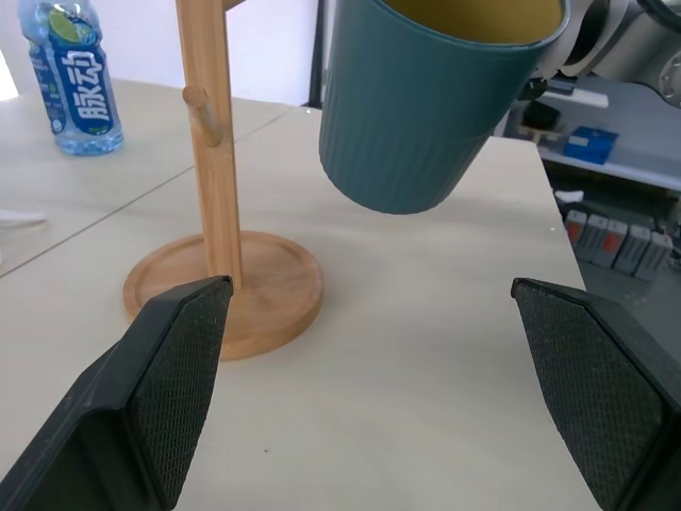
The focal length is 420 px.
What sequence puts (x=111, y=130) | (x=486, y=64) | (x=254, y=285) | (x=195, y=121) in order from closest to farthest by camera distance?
(x=486, y=64), (x=195, y=121), (x=254, y=285), (x=111, y=130)

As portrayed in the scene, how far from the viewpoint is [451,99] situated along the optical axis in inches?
5.86

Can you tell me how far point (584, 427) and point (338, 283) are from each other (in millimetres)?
238

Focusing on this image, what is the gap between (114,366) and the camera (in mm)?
62

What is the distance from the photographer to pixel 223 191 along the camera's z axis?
234mm

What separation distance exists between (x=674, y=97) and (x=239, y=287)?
0.32m

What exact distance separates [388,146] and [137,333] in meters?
0.13

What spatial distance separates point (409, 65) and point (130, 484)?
13.9cm

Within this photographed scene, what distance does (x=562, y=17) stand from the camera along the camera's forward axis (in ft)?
0.49

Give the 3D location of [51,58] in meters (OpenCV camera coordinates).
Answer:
(-0.283, -0.198, 0.410)

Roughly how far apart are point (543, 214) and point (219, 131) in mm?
353

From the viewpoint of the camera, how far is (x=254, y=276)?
0.29 metres

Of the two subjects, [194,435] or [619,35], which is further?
[619,35]

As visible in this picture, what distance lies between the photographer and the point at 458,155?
17.8 cm

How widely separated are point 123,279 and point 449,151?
0.24 meters

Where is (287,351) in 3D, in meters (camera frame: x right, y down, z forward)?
(-0.030, 0.055, 0.248)

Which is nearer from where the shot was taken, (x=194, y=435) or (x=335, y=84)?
(x=194, y=435)

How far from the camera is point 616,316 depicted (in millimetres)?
73

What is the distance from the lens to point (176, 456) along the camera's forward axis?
0.227ft

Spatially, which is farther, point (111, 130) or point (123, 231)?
point (111, 130)

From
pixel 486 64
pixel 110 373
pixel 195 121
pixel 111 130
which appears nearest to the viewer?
pixel 110 373

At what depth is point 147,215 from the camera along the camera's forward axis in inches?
14.44

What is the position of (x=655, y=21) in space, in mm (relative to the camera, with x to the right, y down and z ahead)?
(201, -150, 263)
